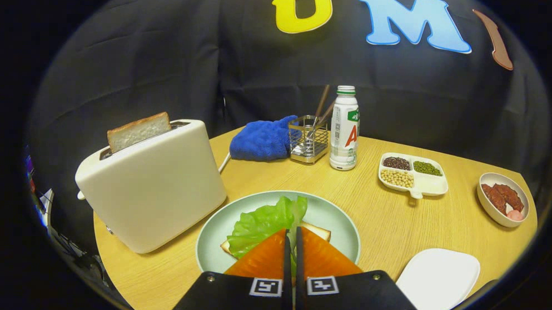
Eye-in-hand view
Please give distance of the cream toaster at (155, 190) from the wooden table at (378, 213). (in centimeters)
33.2 centimeters
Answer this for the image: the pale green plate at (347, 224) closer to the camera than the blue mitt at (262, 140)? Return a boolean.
true
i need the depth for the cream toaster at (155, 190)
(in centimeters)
19.5 centimeters
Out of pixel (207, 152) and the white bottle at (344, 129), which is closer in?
pixel (207, 152)
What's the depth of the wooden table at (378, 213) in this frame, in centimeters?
24.9 centimeters
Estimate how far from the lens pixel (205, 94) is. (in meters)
0.979 meters
